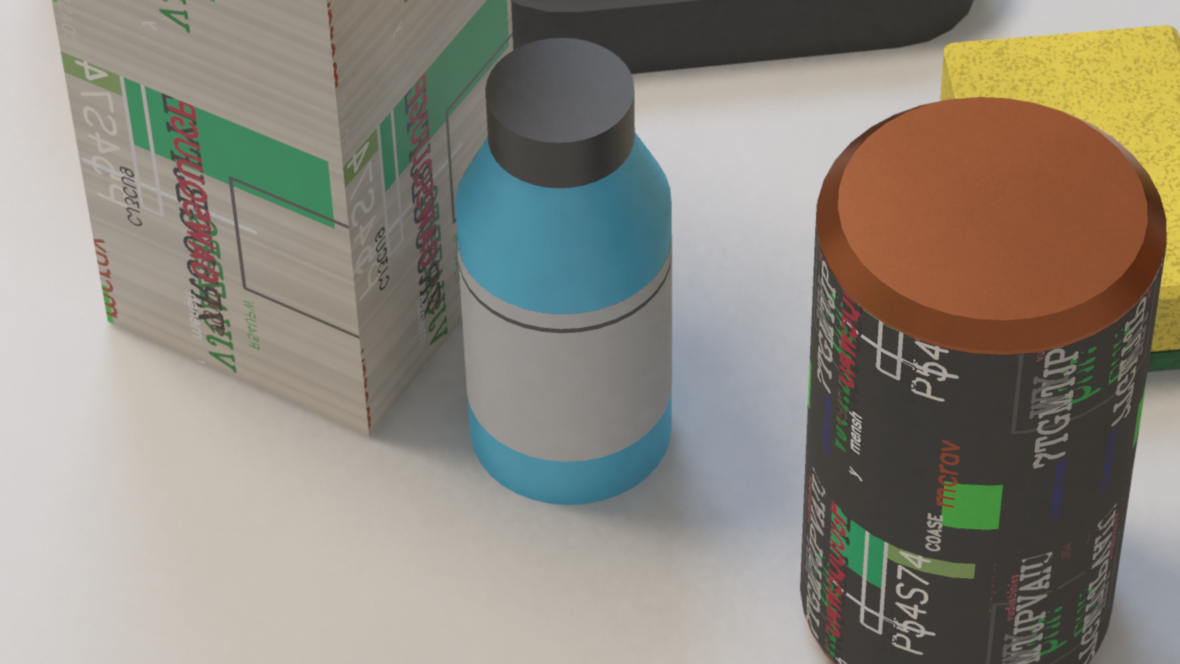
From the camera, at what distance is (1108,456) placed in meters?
0.70

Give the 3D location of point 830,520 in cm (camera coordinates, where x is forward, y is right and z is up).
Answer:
(72.5, 4.8, -3.8)

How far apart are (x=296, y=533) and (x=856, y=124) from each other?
0.18 metres

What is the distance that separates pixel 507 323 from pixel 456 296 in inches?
2.69

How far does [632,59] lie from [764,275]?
0.07 metres

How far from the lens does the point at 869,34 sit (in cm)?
88.0

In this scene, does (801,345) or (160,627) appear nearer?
(160,627)

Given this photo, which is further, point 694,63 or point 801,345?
point 694,63

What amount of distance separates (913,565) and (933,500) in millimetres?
22

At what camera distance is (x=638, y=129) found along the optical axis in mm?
868

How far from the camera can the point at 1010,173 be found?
27.03 inches

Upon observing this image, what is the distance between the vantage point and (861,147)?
2.269ft

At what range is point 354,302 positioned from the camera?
30.38 inches

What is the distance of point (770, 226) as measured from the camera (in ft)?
2.78

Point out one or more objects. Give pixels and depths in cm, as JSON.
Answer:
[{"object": "bottle", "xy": [565, 280], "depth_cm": 73.7}]

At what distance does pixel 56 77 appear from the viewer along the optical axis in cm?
88.3

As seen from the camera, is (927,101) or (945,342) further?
(927,101)

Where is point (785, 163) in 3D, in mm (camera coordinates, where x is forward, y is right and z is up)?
(859, 46, 40)
